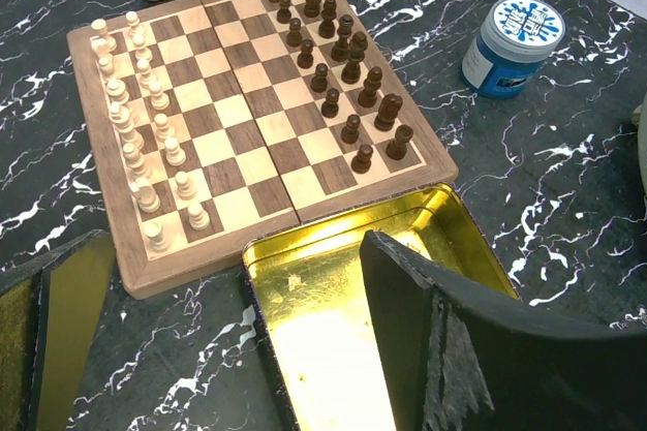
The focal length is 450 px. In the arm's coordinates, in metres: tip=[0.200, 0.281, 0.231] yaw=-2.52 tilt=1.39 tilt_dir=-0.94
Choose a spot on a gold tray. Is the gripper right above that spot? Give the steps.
Gold tray: at (303, 260)
Where the gripper would land: (257, 351)
Offset right in the image ≈ 0.038 m
Offset up in the image ≈ 0.067 m
Image right, in the arm's axes = (cos(yaw), sin(yaw)) = (cos(-2.52), sin(-2.52)) = (-0.813, -0.582)
Image up, in the arm's axes = (-sin(yaw), cos(yaw)) = (0.582, -0.813)
Move = offset right · image right + offset up · image up = 0.038 · (-0.813, -0.582) + 0.067 · (0.582, -0.813) = (0.008, -0.077) m
New position = tip + move = (0.200, 0.281) + (0.008, -0.077) = (0.208, 0.204) m
Distance to move = √(0.008² + (-0.077)²) = 0.077 m
Lined up (within 0.02 m)? 0.077 ≥ 0.02, so no
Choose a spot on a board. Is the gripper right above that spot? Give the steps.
Board: at (267, 166)
Where the gripper would land: (257, 351)
Offset right in the image ≈ 0.011 m
Offset up in the image ≈ 0.143 m
Image right, in the arm's axes = (cos(yaw), sin(yaw)) = (cos(-2.52), sin(-2.52)) = (-0.813, -0.582)
Image up, in the arm's axes = (-sin(yaw), cos(yaw)) = (0.582, -0.813)
Move = offset right · image right + offset up · image up = 0.011 · (-0.813, -0.582) + 0.143 · (0.582, -0.813) = (0.074, -0.123) m
New position = tip + move = (0.200, 0.281) + (0.074, -0.123) = (0.274, 0.158) m
Distance to move = √(0.074² + (-0.123)²) = 0.144 m
Lined up (within 0.02 m)? 0.144 ≥ 0.02, so no
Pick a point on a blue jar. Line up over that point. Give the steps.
Blue jar: at (519, 35)
Where the gripper would land: (257, 351)
Offset right in the image ≈ 0.232 m
Offset up in the image ≈ 0.241 m
Image right, in the arm's axes = (cos(yaw), sin(yaw)) = (cos(-2.52), sin(-2.52)) = (-0.813, -0.582)
Image up, in the arm's axes = (-sin(yaw), cos(yaw)) = (0.582, -0.813)
Move = offset right · image right + offset up · image up = 0.232 · (-0.813, -0.582) + 0.241 · (0.582, -0.813) = (-0.048, -0.331) m
New position = tip + move = (0.200, 0.281) + (-0.048, -0.331) = (0.152, -0.050) m
Distance to move = √((-0.048)² + (-0.331)²) = 0.334 m
Lined up already (within 0.02 m)? 0.334 ≥ 0.02, so no
